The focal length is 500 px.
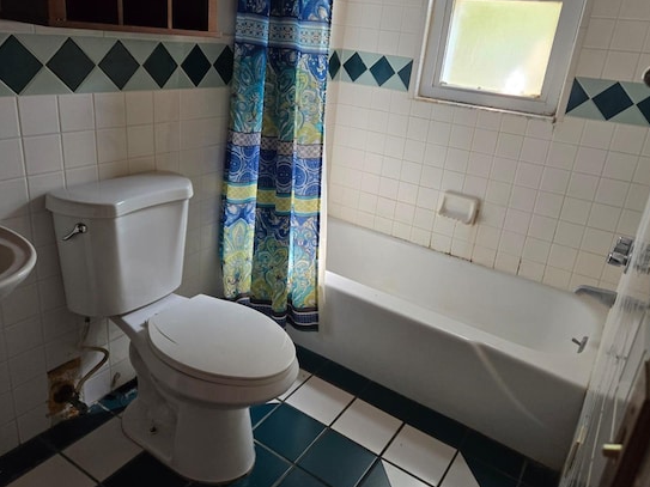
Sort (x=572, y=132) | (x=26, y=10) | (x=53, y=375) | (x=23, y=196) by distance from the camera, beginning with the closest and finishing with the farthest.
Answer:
(x=26, y=10)
(x=23, y=196)
(x=53, y=375)
(x=572, y=132)

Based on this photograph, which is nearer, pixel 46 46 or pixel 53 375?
pixel 46 46

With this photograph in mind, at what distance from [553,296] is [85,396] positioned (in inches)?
73.6

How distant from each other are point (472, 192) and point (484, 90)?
0.45m

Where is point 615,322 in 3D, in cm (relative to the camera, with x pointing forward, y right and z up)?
(130, 75, -20)

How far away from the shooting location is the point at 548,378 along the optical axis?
1608mm

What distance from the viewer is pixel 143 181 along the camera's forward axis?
1.56m

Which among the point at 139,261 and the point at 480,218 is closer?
the point at 139,261

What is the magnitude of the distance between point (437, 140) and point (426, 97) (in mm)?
206

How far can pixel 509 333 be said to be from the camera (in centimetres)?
225

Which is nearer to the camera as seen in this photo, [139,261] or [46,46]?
[46,46]

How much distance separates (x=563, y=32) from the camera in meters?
1.93

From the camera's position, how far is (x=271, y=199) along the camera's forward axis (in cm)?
195

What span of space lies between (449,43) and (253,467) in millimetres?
1882

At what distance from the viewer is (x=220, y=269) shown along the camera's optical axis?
2046mm

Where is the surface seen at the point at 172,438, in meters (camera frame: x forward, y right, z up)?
(1.63, -0.49, -0.63)

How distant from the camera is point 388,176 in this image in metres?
2.47

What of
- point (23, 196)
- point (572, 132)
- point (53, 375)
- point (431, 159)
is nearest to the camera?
point (23, 196)

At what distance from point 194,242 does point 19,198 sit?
0.68m

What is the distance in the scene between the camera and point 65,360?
1.64m

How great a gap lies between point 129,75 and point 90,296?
676mm

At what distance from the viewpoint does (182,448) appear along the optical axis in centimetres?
156

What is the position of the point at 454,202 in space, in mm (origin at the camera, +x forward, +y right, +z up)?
(2280, 592, 188)
